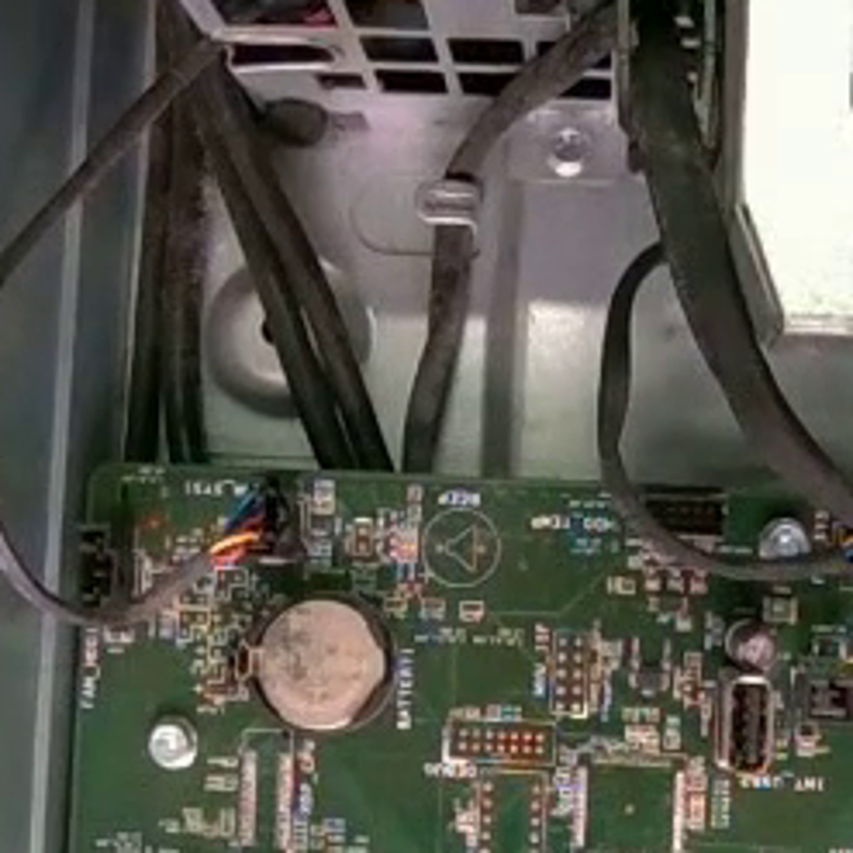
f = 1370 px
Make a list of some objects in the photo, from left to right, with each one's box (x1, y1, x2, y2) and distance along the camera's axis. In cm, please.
1. black cable: [155, 3, 211, 463]; 23.3 cm
2. black cable: [197, 73, 394, 473]; 22.5 cm
3. black cable: [197, 111, 356, 470]; 22.7 cm
4. black cable: [401, 0, 618, 473]; 18.6 cm
5. cylindrical capacitor: [725, 618, 777, 673]; 20.1 cm

